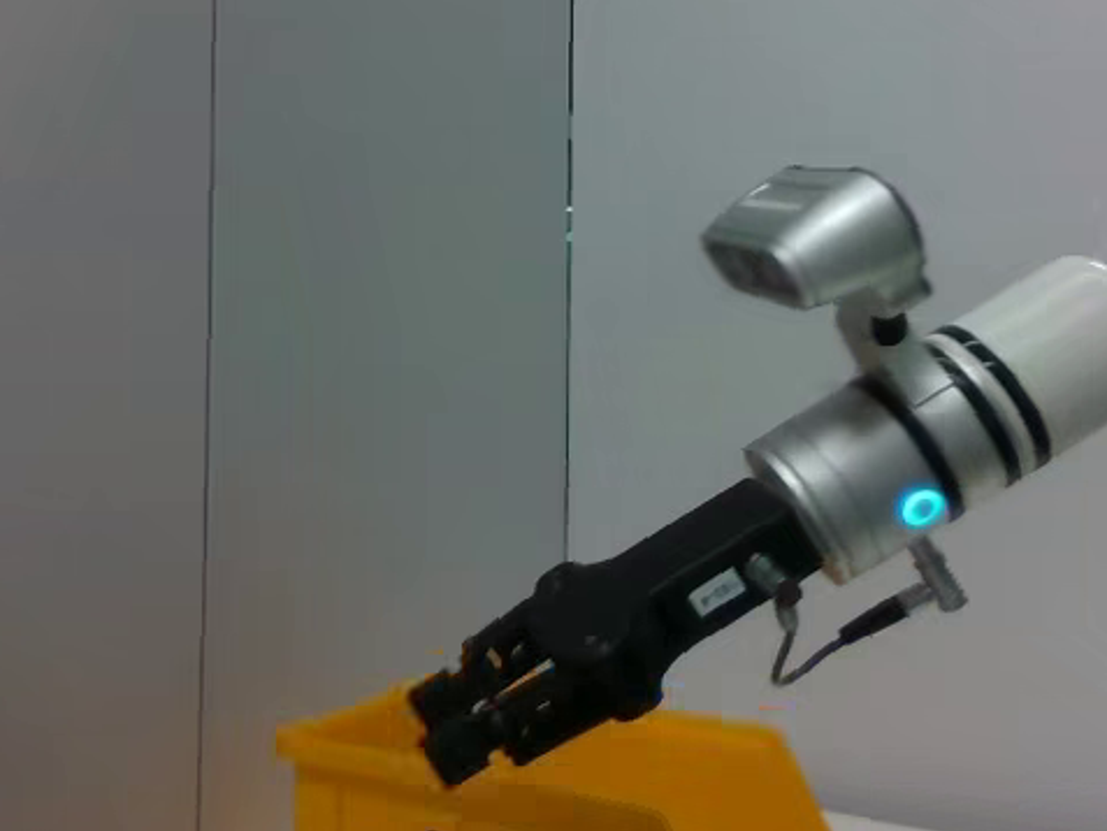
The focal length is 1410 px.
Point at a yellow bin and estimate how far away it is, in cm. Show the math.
Position in the image: (669, 783)
Edge pixels: (298, 774), (801, 774)
Apparent span = 801 − 298 = 503 px
Physical span ≈ 22.3 cm
Depth = focal length × physical span / apparent span = 1410 × 22.3 / 503 = 62.5 cm
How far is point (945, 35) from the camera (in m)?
0.92
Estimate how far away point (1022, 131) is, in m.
0.89
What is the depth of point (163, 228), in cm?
64.7
